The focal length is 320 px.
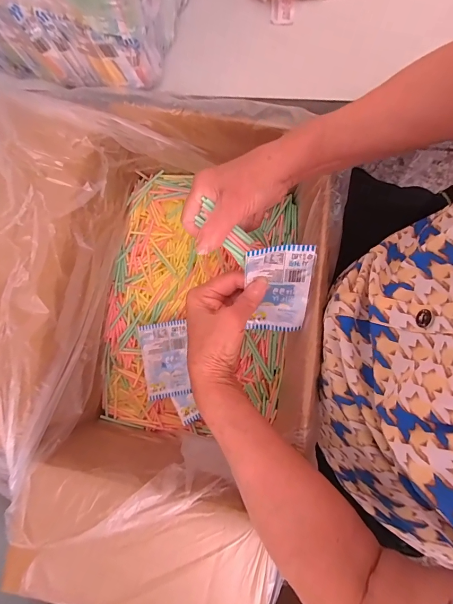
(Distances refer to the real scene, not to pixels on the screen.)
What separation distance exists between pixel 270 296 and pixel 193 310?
85mm

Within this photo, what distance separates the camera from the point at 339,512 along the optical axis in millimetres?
251

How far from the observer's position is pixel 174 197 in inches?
18.95

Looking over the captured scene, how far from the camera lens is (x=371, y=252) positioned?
0.32 m

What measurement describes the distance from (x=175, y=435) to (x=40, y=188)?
34.6 cm

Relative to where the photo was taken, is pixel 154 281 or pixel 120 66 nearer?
pixel 120 66

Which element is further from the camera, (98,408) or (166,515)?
(98,408)

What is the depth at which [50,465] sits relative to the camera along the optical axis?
294mm

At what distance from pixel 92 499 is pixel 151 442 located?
124 millimetres

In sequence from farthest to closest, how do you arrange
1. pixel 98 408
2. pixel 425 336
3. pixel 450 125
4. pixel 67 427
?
pixel 98 408, pixel 67 427, pixel 450 125, pixel 425 336

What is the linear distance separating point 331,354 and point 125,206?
34.7 cm

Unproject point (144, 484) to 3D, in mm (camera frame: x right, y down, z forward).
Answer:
(-75, 166, 290)

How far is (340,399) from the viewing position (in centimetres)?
29.2

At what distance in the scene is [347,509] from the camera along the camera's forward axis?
25.9 cm

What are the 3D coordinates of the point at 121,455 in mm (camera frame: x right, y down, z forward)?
(-112, 163, 337)

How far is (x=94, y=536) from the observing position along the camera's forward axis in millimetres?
277

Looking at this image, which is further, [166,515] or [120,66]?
[120,66]

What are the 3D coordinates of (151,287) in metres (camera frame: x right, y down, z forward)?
(-0.111, -0.022, 0.472)

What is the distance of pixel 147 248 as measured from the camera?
1.554 feet

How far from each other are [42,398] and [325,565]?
275 millimetres

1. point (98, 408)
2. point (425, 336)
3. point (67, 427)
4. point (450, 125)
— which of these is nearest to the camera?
point (425, 336)

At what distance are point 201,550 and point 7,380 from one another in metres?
0.23

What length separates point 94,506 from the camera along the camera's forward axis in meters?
0.28
